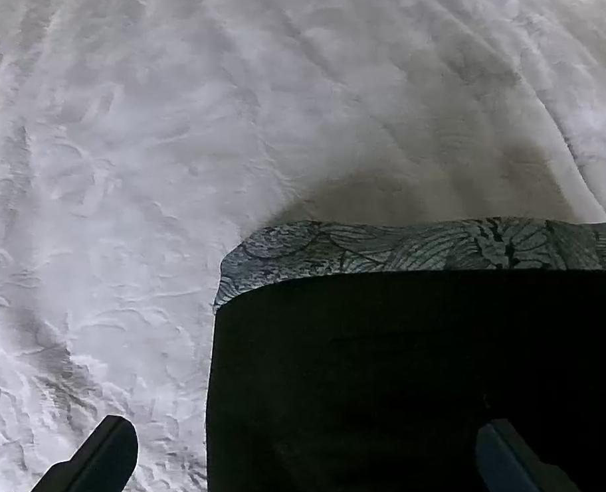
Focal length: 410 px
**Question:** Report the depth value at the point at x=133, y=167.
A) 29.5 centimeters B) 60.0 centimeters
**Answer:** A)

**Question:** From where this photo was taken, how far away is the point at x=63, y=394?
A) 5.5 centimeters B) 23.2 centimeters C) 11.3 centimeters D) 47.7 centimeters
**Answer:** B)

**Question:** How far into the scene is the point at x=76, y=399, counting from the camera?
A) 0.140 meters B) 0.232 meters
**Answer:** B)

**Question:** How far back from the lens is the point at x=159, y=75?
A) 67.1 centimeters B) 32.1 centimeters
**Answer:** B)

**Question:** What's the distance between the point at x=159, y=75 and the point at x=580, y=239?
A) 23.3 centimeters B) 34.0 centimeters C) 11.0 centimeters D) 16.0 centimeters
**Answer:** B)

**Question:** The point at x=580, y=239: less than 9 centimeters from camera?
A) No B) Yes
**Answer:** A)

